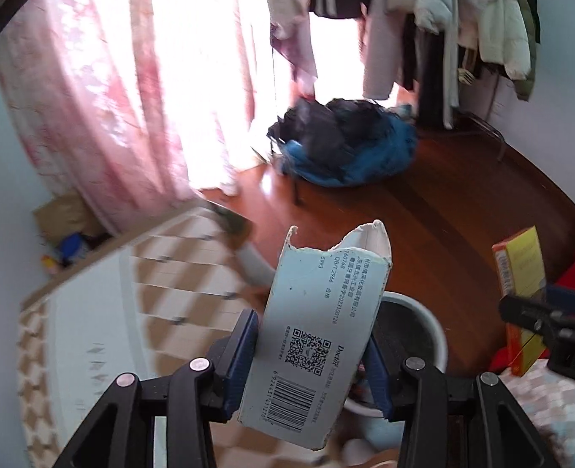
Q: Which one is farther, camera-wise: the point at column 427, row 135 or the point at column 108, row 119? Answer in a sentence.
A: Measured from the camera, the farther of the point at column 427, row 135 and the point at column 108, row 119 is the point at column 427, row 135.
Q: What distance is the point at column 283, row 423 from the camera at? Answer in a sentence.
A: Relative to the camera, the point at column 283, row 423 sits at a depth of 0.089 m.
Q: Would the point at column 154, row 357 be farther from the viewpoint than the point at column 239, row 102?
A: no
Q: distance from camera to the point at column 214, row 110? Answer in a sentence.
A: Judging by eye, the point at column 214, row 110 is 0.877 m from the camera.
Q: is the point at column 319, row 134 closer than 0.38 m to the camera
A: no
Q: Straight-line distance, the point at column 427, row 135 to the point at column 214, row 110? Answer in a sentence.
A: Going straight from the point at column 427, row 135 to the point at column 214, row 110 covers 1.269 m.
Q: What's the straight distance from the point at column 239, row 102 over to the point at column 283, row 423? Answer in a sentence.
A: The vector from the point at column 239, row 102 to the point at column 283, row 423 has a length of 1.101 m.
